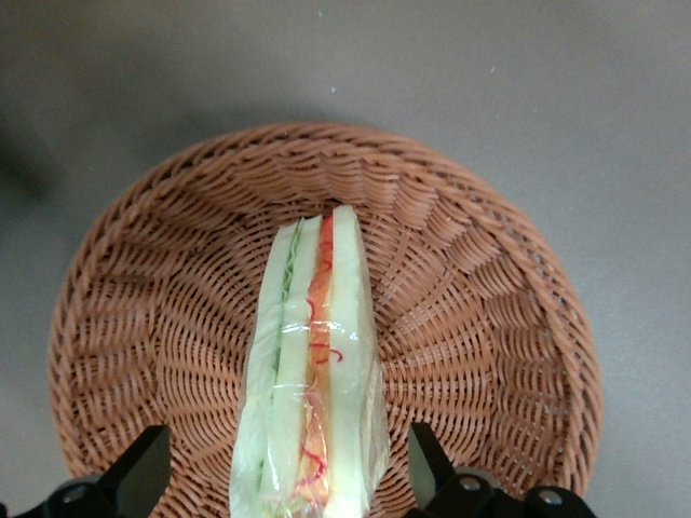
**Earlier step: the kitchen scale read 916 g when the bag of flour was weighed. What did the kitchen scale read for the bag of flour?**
916 g

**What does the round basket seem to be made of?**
It seems to be made of woven wicker or a similar material.

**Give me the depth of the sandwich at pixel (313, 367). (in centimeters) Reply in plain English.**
The range from the camera to the sandwich at pixel (313, 367) is 16.5 cm.

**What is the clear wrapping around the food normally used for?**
It is normally used to keep food fresh, clean and held together.

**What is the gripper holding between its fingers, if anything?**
Nothing

